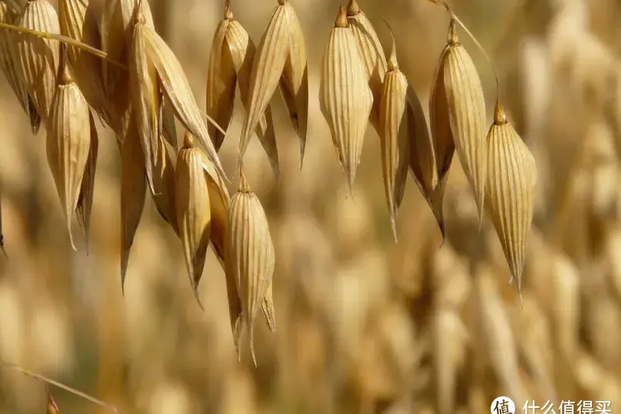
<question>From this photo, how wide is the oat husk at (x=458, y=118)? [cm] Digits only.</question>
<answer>0.6</answer>
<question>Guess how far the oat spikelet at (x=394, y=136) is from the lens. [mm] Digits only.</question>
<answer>160</answer>
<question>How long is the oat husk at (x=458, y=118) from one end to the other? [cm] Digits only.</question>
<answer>2.4</answer>
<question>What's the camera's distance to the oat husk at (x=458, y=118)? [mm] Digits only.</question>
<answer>158</answer>
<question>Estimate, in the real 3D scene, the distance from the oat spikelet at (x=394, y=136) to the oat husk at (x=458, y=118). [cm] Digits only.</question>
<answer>0.8</answer>
